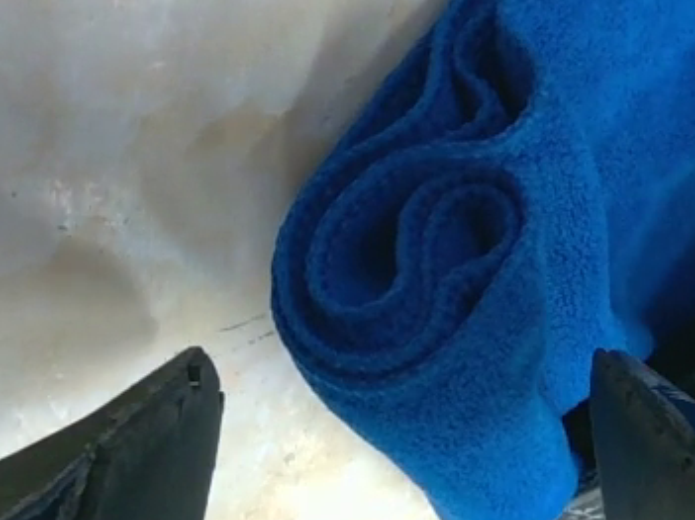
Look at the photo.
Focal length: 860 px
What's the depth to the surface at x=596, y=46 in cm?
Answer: 17.0
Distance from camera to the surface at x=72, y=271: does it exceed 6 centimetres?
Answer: yes
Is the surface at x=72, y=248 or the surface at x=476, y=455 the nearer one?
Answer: surface at x=72, y=248
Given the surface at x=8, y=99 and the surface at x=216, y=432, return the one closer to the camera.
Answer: surface at x=8, y=99
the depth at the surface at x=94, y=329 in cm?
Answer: 15.1
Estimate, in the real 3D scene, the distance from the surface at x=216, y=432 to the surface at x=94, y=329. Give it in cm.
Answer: 2.8
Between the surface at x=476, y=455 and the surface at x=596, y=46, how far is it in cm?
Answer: 8.5
